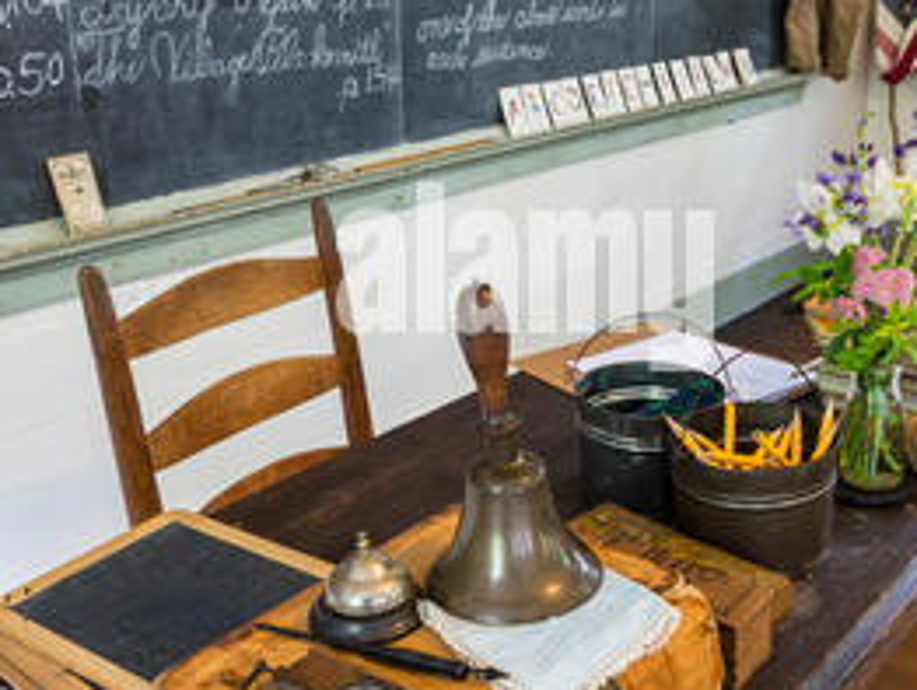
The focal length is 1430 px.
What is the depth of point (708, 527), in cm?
123.7
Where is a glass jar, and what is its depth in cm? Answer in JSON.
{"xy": [873, 432], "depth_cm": 143.2}
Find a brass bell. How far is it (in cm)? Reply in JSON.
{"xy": [505, 502], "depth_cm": 104.9}
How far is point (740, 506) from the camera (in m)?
1.219
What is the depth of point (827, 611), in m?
1.246
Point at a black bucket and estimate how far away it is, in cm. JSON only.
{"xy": [764, 495], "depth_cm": 121.4}
